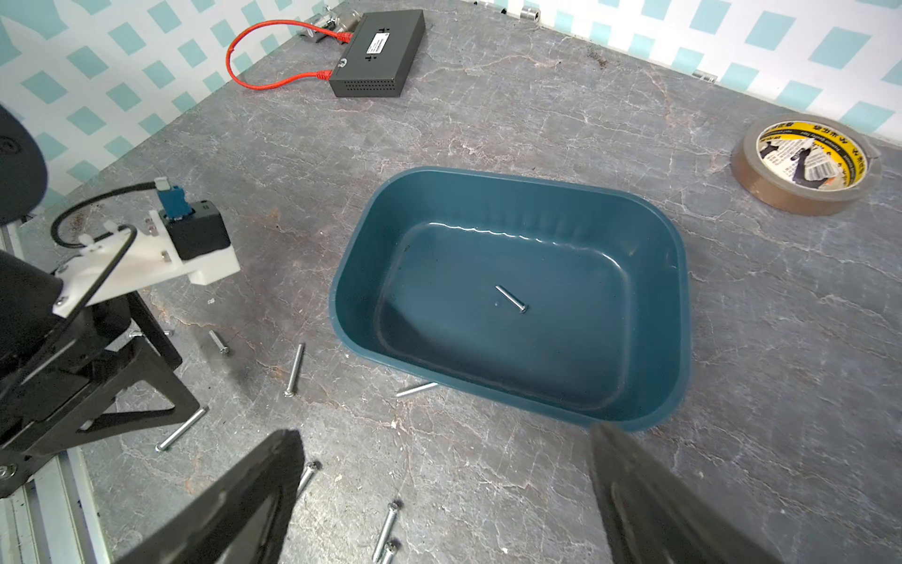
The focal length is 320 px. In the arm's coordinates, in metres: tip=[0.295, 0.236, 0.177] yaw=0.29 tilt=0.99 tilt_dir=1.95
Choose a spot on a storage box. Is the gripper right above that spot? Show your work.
Storage box: at (635, 274)
Spot straight below the gripper: (474, 462)
Gap right in the picture: about 0.144 m
Gap up in the picture: about 0.131 m
Picture right, in the arm's axes = (cos(yaw), sin(yaw)) = (cos(0.29), sin(0.29)) = (0.958, 0.286)
Picture up, in the arm's axes = (-sin(yaw), cos(yaw)) = (-0.286, 0.958)
Move = gap right * picture right + gap up * picture up = 0.144 * (0.958, 0.286) + 0.131 * (-0.286, 0.958) = (0.100, 0.167) m
Goal = tip + move = (0.295, 0.236) + (0.100, 0.167) = (0.395, 0.403) m
Distance to move = sqrt(0.100^2 + 0.167^2) = 0.195 m
Lined up (within 0.02 m)? 0.195 >= 0.02, so no
